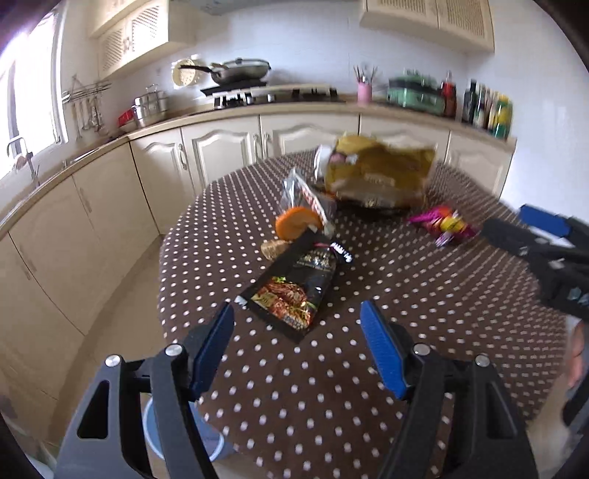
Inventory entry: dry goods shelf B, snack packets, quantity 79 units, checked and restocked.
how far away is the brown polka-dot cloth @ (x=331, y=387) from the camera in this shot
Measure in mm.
113 mm
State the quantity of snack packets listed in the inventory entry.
The entry lists 79 units.
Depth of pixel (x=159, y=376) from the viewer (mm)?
54 mm
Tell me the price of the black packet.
Can't tell from the photo.
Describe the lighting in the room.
Bright, with light from a window.
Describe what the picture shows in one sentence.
Snack packets and a few other small items lie on a table with a spotted cloth in a kitchen, with black and blue gripper fingers in the foreground.
